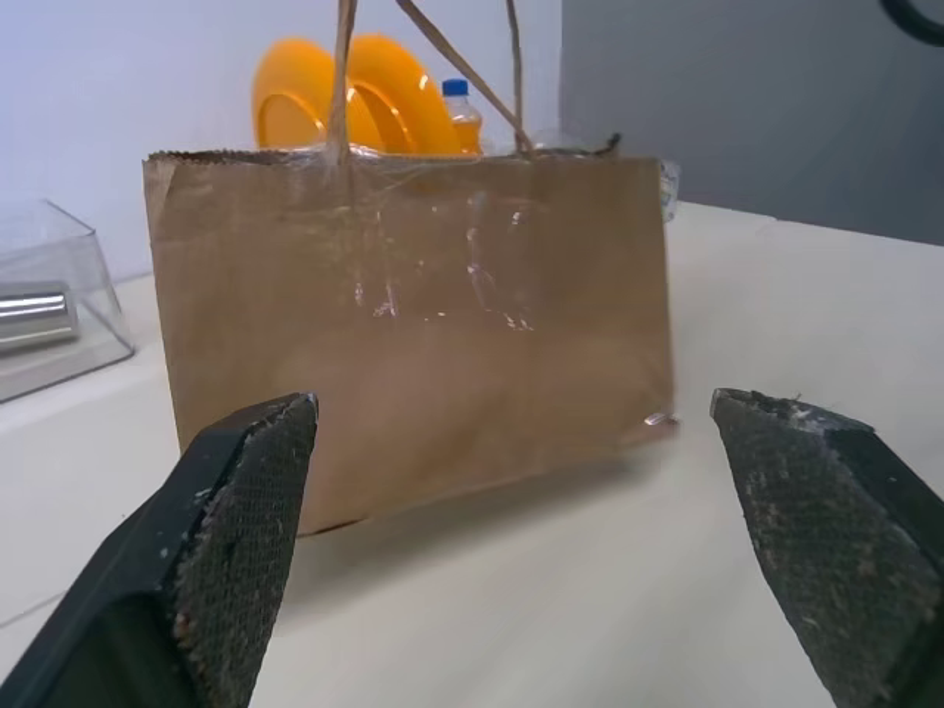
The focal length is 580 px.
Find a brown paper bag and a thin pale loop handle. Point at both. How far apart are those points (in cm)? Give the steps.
Brown paper bag: pixel (466, 309), depth ≈ 22.3 cm
Thin pale loop handle: pixel (342, 151), depth ≈ 19.8 cm
Offset across the image ≈ 6.7 cm
Depth offset = 22.3 - 19.8 = 2.5 cm
Distance = √(offset across the image² + depth offset²) = √(6.7² + 2.5²) = 7.2 cm
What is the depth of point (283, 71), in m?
0.430
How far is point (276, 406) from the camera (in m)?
0.091
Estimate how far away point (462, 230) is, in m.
0.219
